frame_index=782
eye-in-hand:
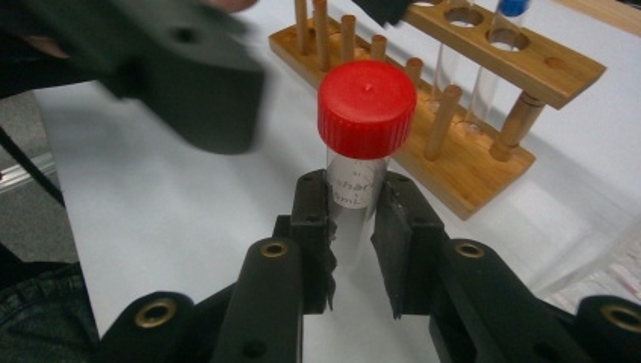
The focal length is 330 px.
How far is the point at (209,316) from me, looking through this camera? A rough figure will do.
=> 0.06 m
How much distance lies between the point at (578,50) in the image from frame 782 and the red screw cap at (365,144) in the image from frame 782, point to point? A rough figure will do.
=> 0.36 m
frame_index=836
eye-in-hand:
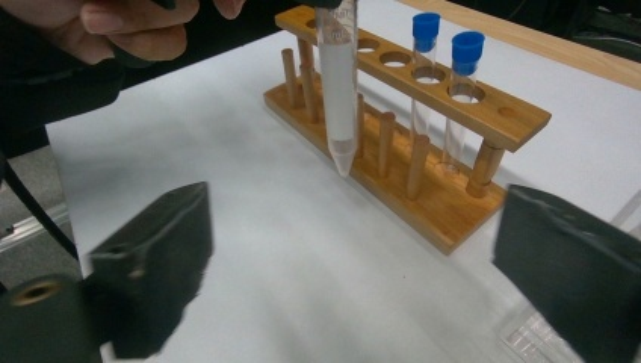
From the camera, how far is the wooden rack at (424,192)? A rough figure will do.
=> 0.24 m
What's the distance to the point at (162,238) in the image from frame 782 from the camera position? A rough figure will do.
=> 0.21 m
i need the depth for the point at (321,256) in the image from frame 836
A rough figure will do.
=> 0.23 m
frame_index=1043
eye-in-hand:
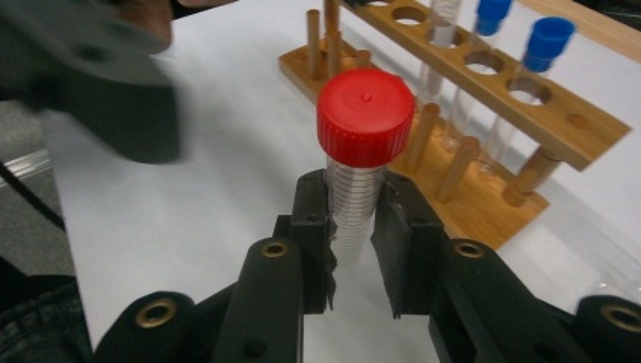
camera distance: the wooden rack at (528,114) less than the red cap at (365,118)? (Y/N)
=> N
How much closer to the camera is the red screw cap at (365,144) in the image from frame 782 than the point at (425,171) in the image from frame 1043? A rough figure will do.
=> 0.17 m
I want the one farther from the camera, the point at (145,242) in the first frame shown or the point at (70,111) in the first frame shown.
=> The point at (70,111) in the first frame shown
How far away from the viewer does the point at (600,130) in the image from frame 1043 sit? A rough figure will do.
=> 0.16 m
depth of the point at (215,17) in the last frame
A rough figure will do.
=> 0.37 m
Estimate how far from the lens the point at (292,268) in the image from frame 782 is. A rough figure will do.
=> 0.06 m
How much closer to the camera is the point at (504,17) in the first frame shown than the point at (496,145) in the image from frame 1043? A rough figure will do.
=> 0.04 m
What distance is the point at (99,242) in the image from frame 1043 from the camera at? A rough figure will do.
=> 0.22 m
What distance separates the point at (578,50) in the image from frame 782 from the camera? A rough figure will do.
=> 0.31 m
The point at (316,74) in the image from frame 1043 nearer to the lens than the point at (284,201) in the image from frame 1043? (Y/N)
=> N
